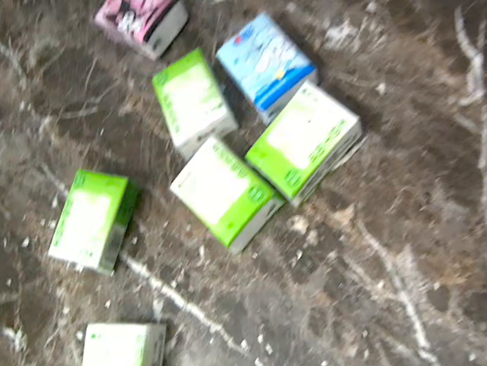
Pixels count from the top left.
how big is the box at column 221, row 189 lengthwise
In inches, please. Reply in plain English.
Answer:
The overall length of the box at column 221, row 189 works out to 3.0 in.
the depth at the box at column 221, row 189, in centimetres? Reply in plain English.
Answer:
The box at column 221, row 189 lies at roughly 30.1 cm from the camera.
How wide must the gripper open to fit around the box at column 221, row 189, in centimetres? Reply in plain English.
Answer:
A gripper closing on the box at column 221, row 189 needs an opening of about 5.2 cm.
